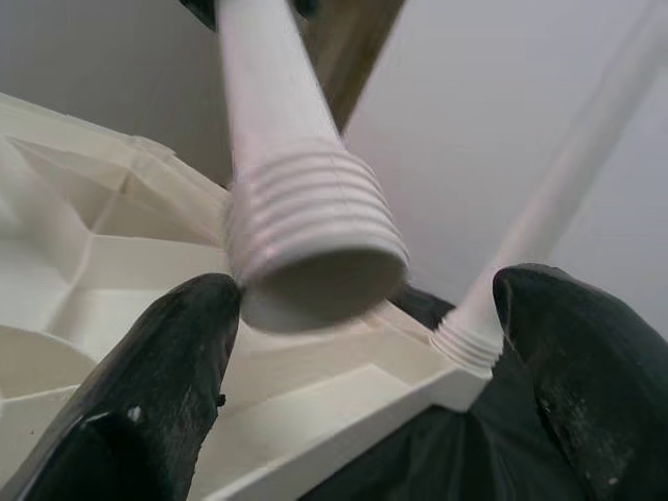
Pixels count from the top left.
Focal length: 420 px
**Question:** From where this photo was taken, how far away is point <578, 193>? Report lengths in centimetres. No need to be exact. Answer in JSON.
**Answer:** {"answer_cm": 28}

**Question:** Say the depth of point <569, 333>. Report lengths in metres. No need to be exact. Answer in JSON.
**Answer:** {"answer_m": 0.07}

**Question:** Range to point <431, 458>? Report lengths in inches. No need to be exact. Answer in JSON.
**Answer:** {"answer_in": 8}

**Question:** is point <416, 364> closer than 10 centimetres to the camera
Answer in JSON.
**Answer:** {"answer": false}

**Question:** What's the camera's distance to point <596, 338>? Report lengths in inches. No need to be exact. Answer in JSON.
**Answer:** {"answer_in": 3}

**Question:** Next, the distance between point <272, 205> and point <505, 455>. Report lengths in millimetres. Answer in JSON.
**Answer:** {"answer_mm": 236}

